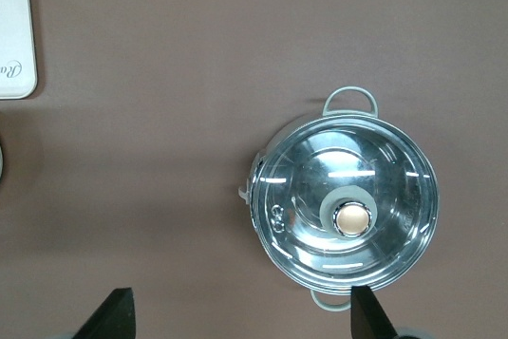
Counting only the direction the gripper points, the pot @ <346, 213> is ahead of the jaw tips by 271 millimeters.
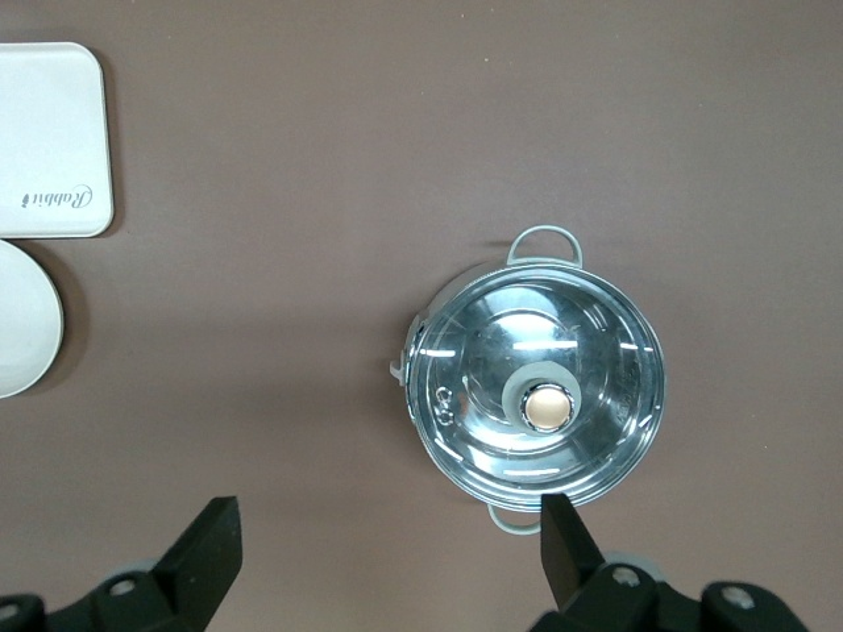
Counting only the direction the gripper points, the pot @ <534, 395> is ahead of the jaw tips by 268 millimeters.
